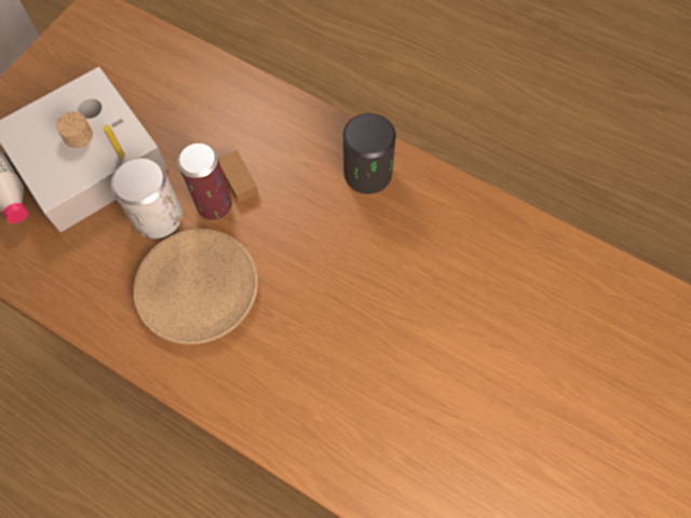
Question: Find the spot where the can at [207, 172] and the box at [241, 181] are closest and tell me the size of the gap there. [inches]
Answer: 0.3 inches

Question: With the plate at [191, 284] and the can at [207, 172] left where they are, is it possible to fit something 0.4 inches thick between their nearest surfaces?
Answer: yes

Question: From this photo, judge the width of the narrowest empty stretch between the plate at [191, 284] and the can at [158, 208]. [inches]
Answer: 0.4 inches

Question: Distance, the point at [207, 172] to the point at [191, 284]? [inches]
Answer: 6.7 inches

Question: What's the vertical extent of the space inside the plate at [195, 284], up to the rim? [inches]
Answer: 0.4 inches

